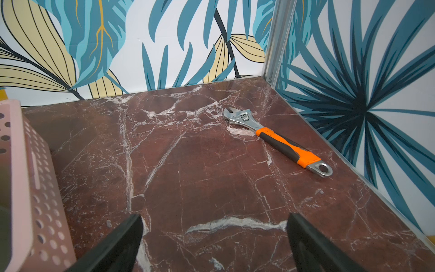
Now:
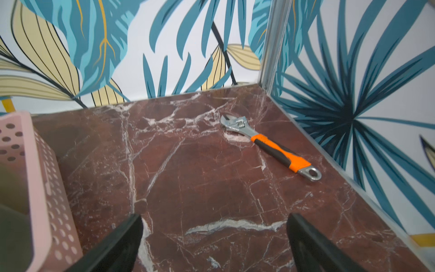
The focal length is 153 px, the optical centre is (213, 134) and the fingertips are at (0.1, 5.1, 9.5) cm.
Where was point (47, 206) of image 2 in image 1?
[32, 200]
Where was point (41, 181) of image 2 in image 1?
[26, 173]
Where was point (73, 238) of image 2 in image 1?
[63, 236]
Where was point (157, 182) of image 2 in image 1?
[156, 177]
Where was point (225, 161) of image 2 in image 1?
[228, 156]
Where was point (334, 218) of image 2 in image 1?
[348, 217]
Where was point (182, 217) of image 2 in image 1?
[183, 214]
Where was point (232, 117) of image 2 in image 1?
[235, 110]
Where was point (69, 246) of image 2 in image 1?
[58, 245]
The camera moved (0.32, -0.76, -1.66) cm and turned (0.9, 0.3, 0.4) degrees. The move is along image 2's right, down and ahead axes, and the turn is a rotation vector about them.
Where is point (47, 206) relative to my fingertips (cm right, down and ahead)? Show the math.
Same point in image 1: (32, 200)
Lens distortion: small
With the camera's turn undone = (32, 200) rotated by (-0.9, -0.3, -0.4) degrees = (29, 205)
Disparity in x = 29 − 47 = -18 px
Pixels from centre = 29 − 213 = -184 px
Depth = (focal length × move right − pixels from centre × move ahead) ÷ disparity = (153 × 0.32 − (-184) × (-1.66)) ÷ (-18) = (48.96 − 305.44) ÷ (-18) = -256.48 ÷ (-18) = 14.2 cm
Right of the camera ≈ -15.5 cm
Down from the camera ≈ 6.3 cm
From the fingertips = (right, down, depth) − fingertips = (-15.5, 6.3, 14.2) − (0.1, 5.1, 9.5) = (-15.6, 1.2, 4.7) cm
Between the fingers? no
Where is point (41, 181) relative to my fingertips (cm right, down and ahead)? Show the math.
Same point in image 1: (26, 173)
Lens distortion: small
With the camera's turn undone = (26, 173) rotated by (-0.9, -0.3, -0.4) degrees = (23, 177)
Disparity in x = 23 − 41 = -18 px
Pixels from centre = 23 − 213 = -190 px
Depth = (focal length × move right − pixels from centre × move ahead) ÷ disparity = (153 × 0.32 − (-190) × (-1.66)) ÷ (-18) = (48.96 − 315.4) ÷ (-18) = -266.44 ÷ (-18) = 14.8 cm
Right of the camera ≈ -16.7 cm
Down from the camera ≈ 4.3 cm
From the fingertips = (right, down, depth) − fingertips = (-16.7, 4.3, 14.8) − (0.1, 5.1, 9.5) = (-16.8, -0.8, 5.3) cm
Between the fingers? no
